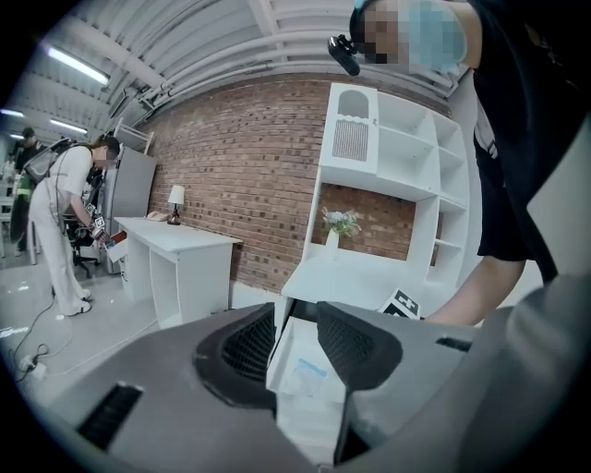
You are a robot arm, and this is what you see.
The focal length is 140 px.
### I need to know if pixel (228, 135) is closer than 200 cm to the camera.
yes

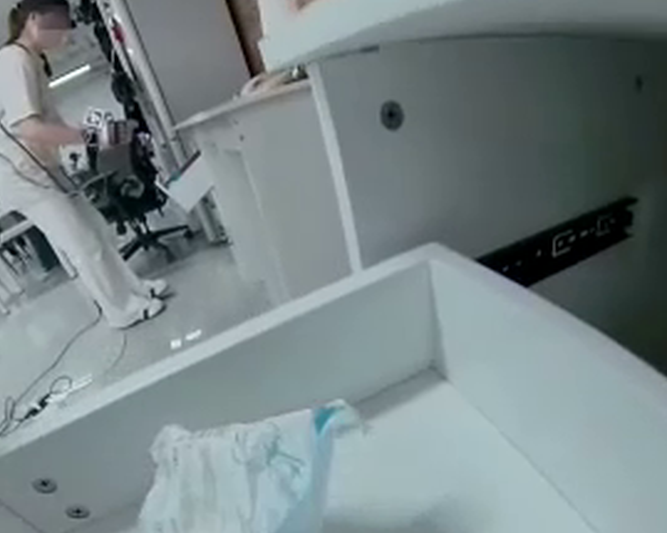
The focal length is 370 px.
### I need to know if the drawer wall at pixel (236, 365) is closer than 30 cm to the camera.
yes

